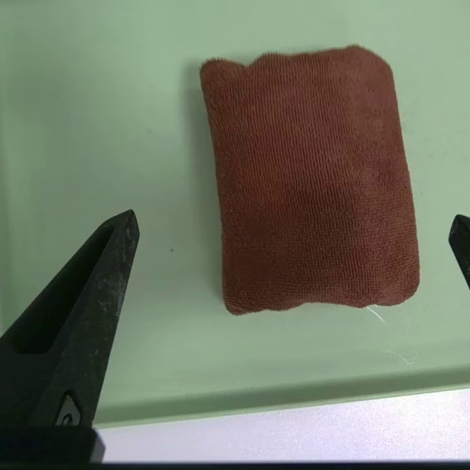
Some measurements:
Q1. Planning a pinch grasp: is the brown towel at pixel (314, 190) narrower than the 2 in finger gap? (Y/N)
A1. N

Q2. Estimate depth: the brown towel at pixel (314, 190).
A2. roughly 17.3 cm

